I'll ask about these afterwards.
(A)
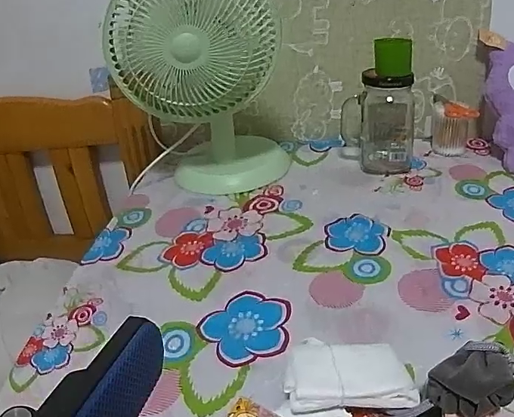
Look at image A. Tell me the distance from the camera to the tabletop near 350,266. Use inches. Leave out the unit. 18.6
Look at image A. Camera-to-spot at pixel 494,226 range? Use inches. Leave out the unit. 19.6
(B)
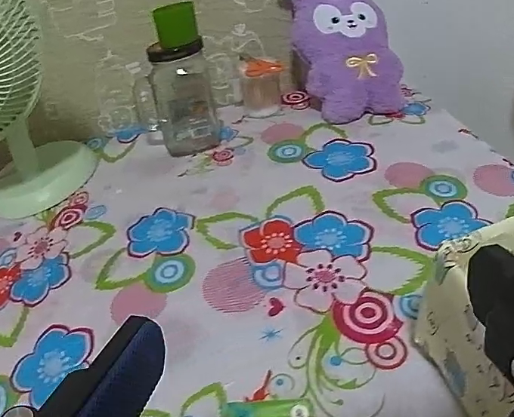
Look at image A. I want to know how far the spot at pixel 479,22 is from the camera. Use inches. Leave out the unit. 25.4
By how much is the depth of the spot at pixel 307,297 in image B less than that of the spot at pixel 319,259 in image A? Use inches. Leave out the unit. 4.7
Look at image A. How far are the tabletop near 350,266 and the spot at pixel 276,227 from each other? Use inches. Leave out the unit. 4.5
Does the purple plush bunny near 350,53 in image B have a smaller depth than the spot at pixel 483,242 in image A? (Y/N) N
